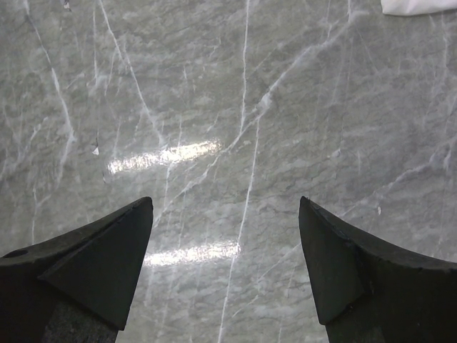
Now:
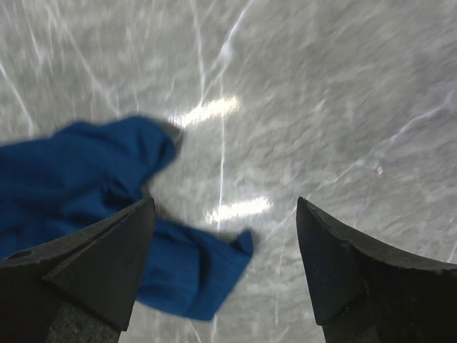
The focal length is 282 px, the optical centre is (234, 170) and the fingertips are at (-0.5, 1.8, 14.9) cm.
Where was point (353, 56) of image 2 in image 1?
[364, 119]
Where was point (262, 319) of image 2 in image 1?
[265, 341]
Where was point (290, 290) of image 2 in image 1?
[295, 313]
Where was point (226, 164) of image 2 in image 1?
[252, 192]
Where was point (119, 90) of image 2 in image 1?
[166, 118]
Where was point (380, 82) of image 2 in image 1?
[383, 141]
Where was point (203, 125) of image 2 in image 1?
[237, 156]
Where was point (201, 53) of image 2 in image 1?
[244, 99]
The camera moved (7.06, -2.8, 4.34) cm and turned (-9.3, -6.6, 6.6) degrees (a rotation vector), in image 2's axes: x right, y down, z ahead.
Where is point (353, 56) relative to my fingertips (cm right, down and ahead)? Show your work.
In image 1: (364, 119)
Lens distortion: small
Corrected for the turn = (364, 119) rotated by (9.3, 6.6, -6.6) degrees = (403, 46)
Disparity in x = 403 - 353 = 50 px
Pixels from centre = 403 - 234 = 169 px
Depth = (focal length · move right - pixels from centre · move ahead) / disparity = (282 · 7.06 - 169 · 4.34) / 50 = (1990.92 - 733.46) / 50 = 1257.46 / 50 = 25.1 cm
Right of the camera = (x - centre x) · depth / focal length = (353 - 234) · 25.1 / 282 = 10.6 cm
Down from the camera = (y - centre y) · depth / focal length = (56 - 170) · 25.1 / 282 = -10.1 cm
Offset = (right, down, depth) - fingertips = (10.6, -10.1, 25.1) - (-0.5, 1.8, 14.9) = (11.1, -11.9, 10.2) cm
Would the fingertips close on that exact spot? no
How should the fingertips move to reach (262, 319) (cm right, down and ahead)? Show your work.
In image 1: (265, 341)
Lens distortion: small
Corrected for the turn = (265, 341) rotated by (9.3, 6.6, -6.6) degrees = (311, 280)
Disparity in x = 311 - 262 = 49 px
Pixels from centre = 311 - 234 = 77 px
Depth = (focal length · move right - pixels from centre · move ahead) / disparity = (282 · 7.06 - 77 · 4.34) / 49 = (1990.92 - 334.18) / 49 = 1656.74 / 49 = 33.8 cm
Right of the camera ≈ 3.4 cm
Down from the camera ≈ 18.0 cm
Offset = (right, down, depth) - fingertips = (3.4, 18.0, 33.8) - (-0.5, 1.8, 14.9) = (3.9, 16.2, 18.9) cm
Would the fingertips close on that exact spot? no
